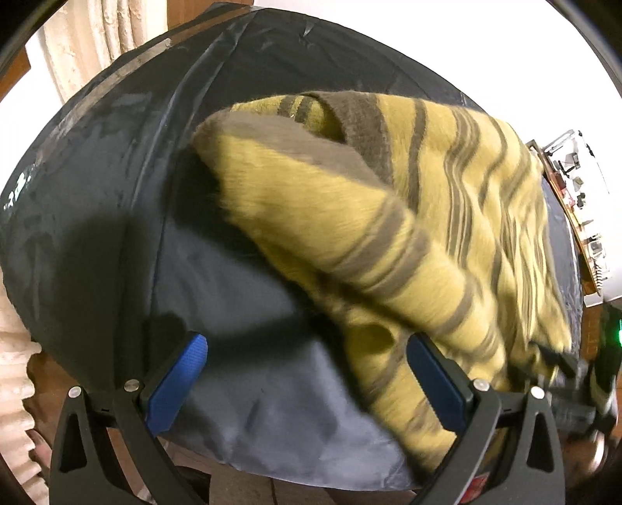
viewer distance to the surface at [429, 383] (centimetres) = 8
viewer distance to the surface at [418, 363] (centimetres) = 10
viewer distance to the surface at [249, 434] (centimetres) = 13
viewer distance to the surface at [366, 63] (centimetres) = 24
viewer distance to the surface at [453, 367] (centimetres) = 7
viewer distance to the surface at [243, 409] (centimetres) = 13
